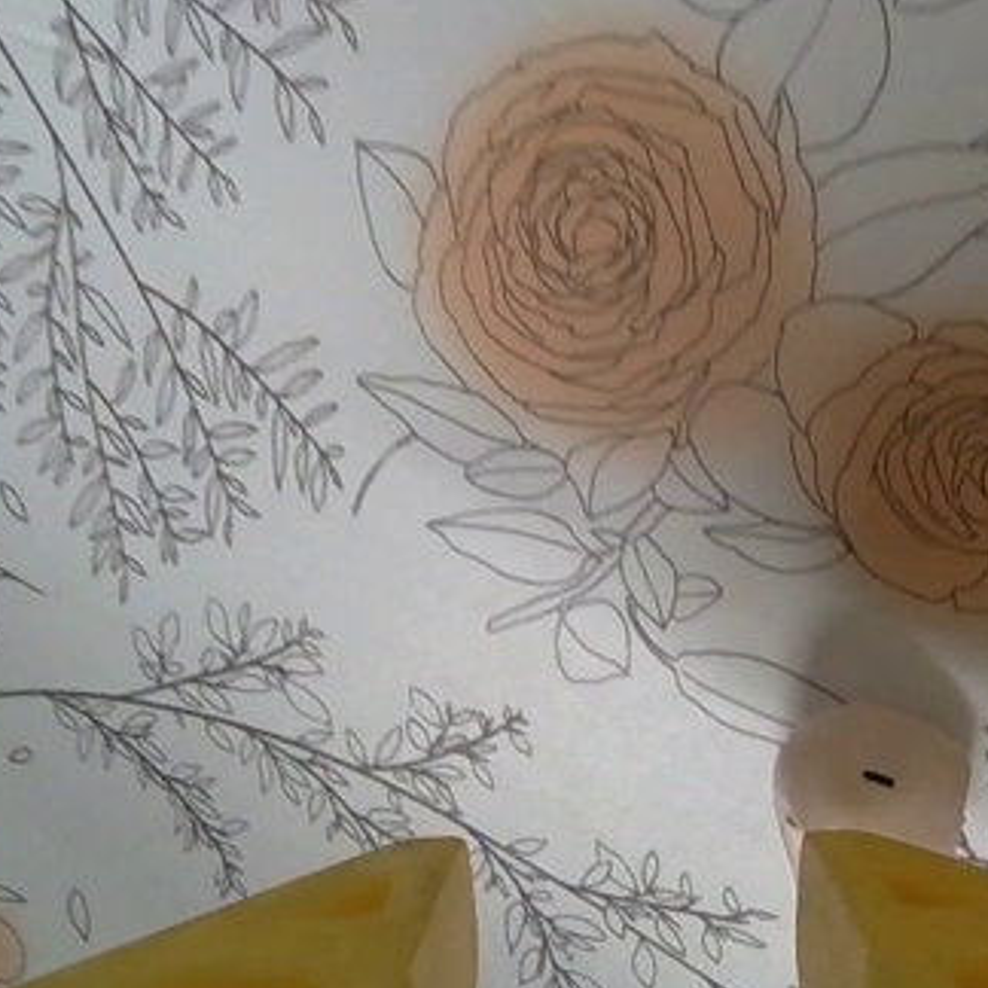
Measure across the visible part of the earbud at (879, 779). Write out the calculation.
Physical size ≈ 1.8 cm
Edge pixels: (774, 788), (969, 773)
Size in the image = √((969 - 774)² + (788 - 773)²) = 196 px
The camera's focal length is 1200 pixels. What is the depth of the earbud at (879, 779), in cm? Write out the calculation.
Distance = focal length · physical size / size in the image = 1200 · 1.8 / 196 = 11.0 cm
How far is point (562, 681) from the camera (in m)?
0.127
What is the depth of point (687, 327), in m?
0.117
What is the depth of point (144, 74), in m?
0.133
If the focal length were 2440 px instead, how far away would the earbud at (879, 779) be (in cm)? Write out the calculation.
Distance = focal length · physical size / size in the image = 2440 · 1.8 / 196 = 22.4 cm
